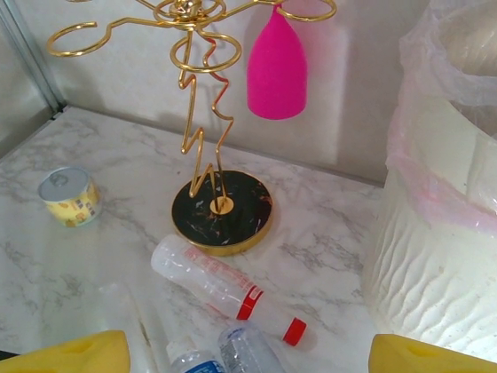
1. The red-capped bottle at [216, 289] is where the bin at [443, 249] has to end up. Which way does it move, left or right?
left
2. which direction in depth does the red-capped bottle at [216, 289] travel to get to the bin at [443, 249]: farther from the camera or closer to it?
closer
